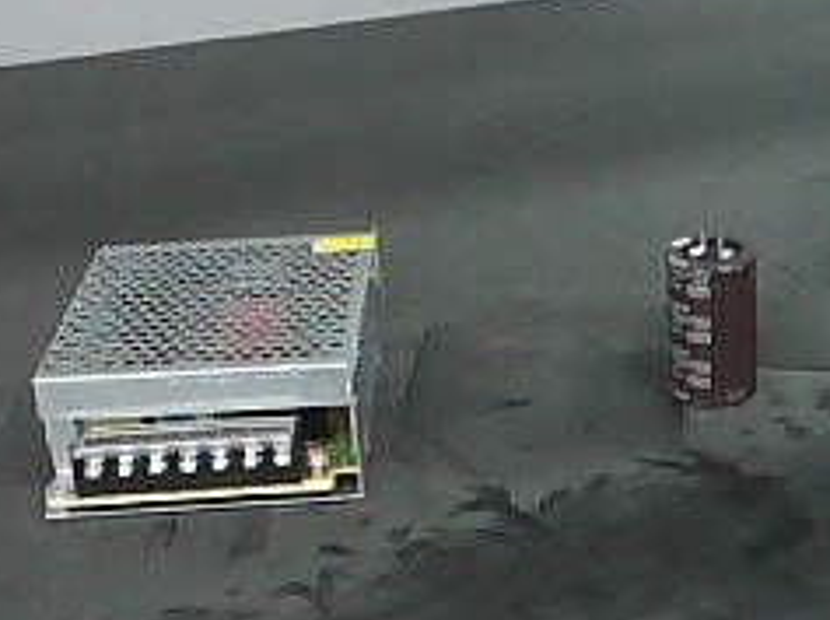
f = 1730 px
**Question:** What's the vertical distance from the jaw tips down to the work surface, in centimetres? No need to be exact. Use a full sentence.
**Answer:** The tool tip's height over the work surface is 19 cm.

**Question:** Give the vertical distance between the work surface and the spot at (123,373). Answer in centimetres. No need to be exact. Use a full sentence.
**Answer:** Measured up from the work surface, the spot at (123,373) is at 4 cm.

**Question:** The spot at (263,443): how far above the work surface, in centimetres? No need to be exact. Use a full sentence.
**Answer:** The spot at (263,443) is 2 cm above the work surface.

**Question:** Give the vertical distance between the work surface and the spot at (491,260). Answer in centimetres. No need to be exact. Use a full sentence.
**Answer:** Relative to the work surface, the height of the spot at (491,260) is 0 cm.

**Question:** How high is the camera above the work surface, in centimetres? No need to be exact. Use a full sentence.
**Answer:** The lens's height over the work surface is 27 cm.

